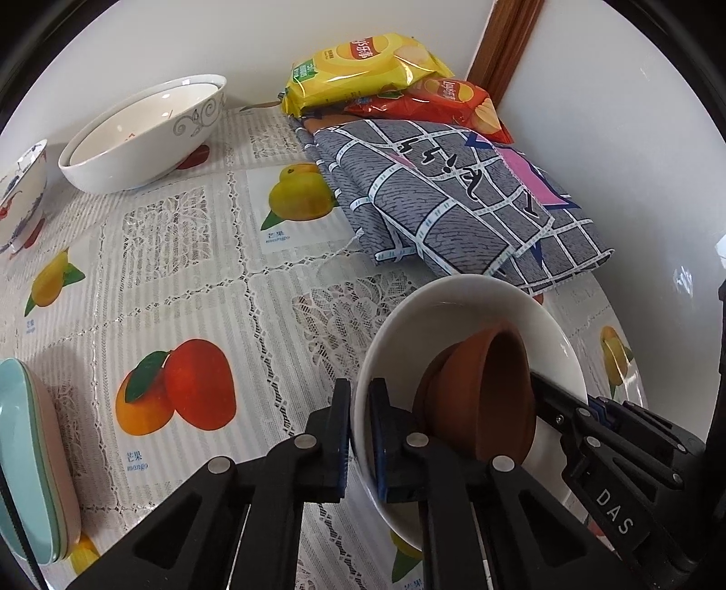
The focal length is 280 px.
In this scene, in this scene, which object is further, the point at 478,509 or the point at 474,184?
the point at 474,184

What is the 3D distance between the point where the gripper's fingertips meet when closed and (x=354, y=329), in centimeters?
4.2

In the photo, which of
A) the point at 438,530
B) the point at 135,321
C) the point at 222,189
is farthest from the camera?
the point at 222,189

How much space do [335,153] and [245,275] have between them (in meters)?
0.106

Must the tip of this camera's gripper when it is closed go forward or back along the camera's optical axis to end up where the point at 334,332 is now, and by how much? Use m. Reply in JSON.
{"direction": "forward", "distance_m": 0.030}

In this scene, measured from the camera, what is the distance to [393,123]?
0.203m

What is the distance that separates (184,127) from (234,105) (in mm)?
194

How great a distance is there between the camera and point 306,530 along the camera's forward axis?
4.31 inches

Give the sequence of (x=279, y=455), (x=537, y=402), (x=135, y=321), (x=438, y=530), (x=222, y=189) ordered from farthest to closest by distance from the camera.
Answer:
1. (x=222, y=189)
2. (x=135, y=321)
3. (x=537, y=402)
4. (x=279, y=455)
5. (x=438, y=530)

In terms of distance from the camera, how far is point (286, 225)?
7.43 inches

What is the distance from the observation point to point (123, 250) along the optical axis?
155mm

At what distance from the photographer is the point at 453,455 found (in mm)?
69

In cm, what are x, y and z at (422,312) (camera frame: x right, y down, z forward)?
(2.7, -0.2, 11.8)

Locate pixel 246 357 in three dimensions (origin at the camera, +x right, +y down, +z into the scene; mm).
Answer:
(-62, 23, 144)

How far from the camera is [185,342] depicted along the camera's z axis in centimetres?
14.0

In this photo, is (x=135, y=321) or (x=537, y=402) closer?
(x=537, y=402)

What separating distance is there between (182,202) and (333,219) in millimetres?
128

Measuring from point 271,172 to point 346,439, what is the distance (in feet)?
0.706

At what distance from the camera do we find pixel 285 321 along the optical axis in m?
0.157

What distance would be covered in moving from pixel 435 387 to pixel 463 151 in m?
0.213

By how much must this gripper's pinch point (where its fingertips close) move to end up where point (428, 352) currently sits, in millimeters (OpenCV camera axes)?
(33, -18, -4)

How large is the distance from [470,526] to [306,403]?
0.356 feet

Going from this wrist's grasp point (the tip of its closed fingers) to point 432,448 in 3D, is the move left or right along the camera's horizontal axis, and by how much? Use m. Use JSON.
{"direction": "right", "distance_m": 0.022}

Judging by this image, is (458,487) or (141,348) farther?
(141,348)

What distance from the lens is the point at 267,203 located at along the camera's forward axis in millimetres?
194

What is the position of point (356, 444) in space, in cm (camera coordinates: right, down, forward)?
(-0.1, 4.1, 8.3)

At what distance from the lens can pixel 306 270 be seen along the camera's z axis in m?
0.174
